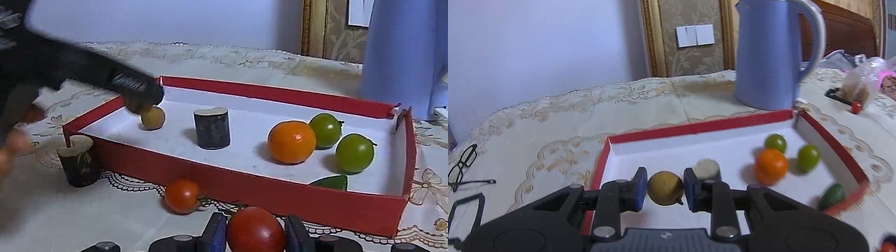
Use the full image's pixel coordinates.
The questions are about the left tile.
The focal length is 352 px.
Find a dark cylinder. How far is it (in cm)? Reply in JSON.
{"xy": [212, 129], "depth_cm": 33.5}
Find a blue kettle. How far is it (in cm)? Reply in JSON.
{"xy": [423, 31], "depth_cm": 39.4}
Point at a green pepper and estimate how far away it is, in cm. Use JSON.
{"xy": [332, 182], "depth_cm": 24.4}
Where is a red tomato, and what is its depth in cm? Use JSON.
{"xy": [256, 236], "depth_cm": 12.6}
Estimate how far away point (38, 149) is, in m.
0.331
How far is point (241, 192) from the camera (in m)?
0.252
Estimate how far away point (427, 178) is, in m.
0.300
